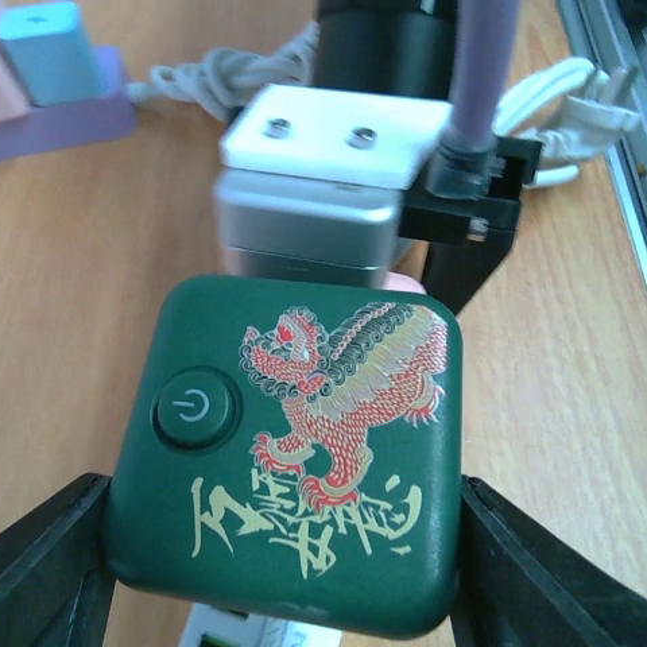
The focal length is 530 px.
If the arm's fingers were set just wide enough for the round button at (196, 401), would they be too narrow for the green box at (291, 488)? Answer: Yes
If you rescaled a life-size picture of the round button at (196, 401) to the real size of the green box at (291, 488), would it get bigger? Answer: Yes
